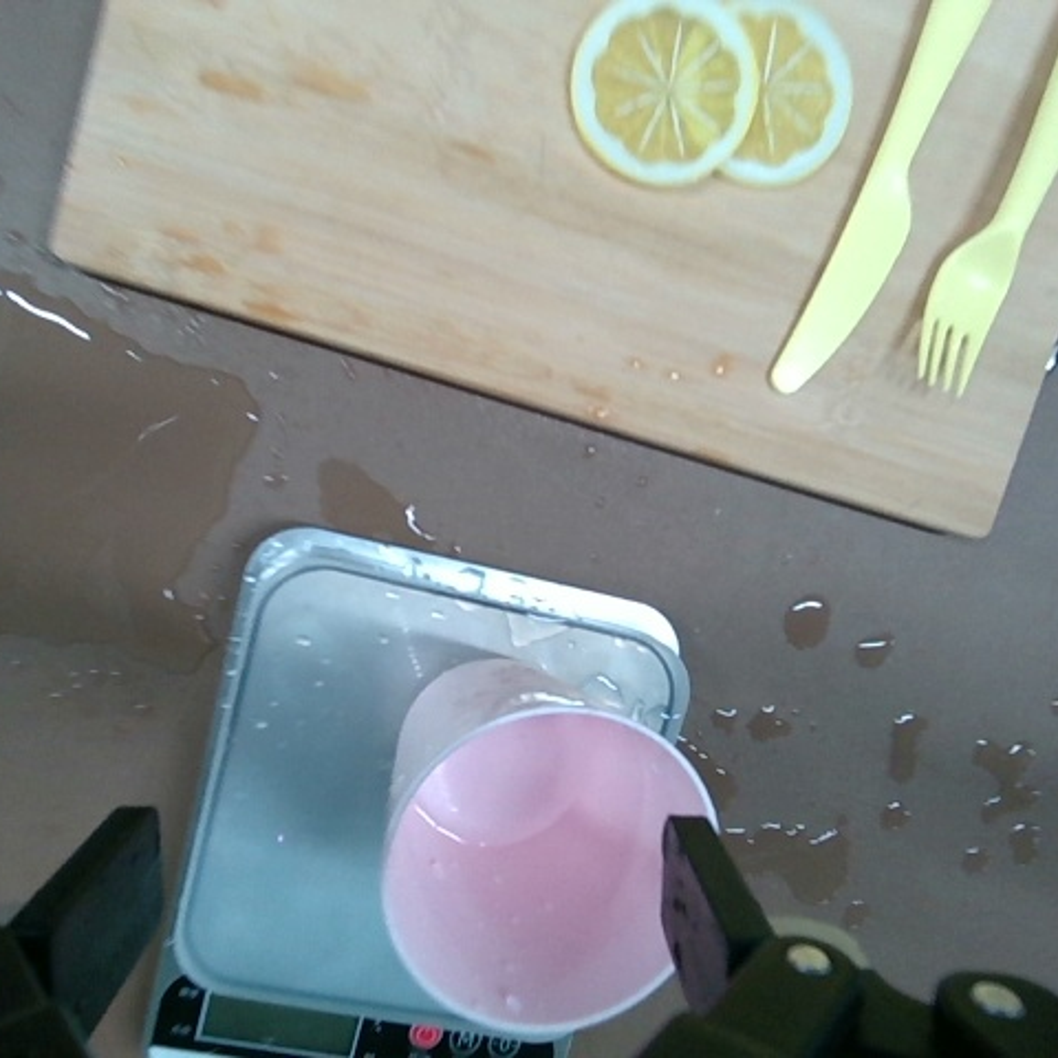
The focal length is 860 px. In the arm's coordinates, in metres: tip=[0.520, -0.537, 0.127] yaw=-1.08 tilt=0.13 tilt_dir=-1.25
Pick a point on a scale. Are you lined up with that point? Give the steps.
Scale: at (307, 748)
Where the gripper would land: (401, 774)
Error right in the picture ≈ -0.026 m
Error up in the picture ≈ -0.013 m (measured in the arm's xy plane; from this camera angle, the point appears above the landing spot)
Picture right, in the arm's axes = (cos(yaw), sin(yaw)) = (cos(-1.08), sin(-1.08)) = (0.471, -0.882)
Picture up, in the arm's axes = (-sin(yaw), cos(yaw)) = (0.882, 0.471)
Move = error right × picture right + error up × picture up = -0.026 × (0.471, -0.882) + (-0.013) × (0.882, 0.471) = (-0.024, 0.017) m
Goal = tip + move = (0.520, -0.537) + (-0.024, 0.017) = (0.496, -0.520) m
Distance to move = √((-0.024)² + 0.017²) = 0.029 m
Lined up (within 0.02 m)? 0.029 ≥ 0.02, so no
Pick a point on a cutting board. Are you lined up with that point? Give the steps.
Cutting board: at (417, 243)
Where the gripper would land: (401, 774)
Error right in the picture ≈ 0.013 m
Error up in the picture ≈ 0.143 m
Picture right, in the arm's axes = (cos(yaw), sin(yaw)) = (cos(-1.08), sin(-1.08)) = (0.471, -0.882)
Picture up, in the arm's axes = (-sin(yaw), cos(yaw)) = (0.882, 0.471)
Move = error right × picture right + error up × picture up = 0.013 × (0.471, -0.882) + 0.143 × (0.882, 0.471) = (0.132, 0.056) m
Goal = tip + move = (0.520, -0.537) + (0.132, 0.056) = (0.652, -0.481) m
Distance to move = √(0.132² + 0.056²) = 0.143 m
Lined up (within 0.02 m)? 0.143 ≥ 0.02, so no
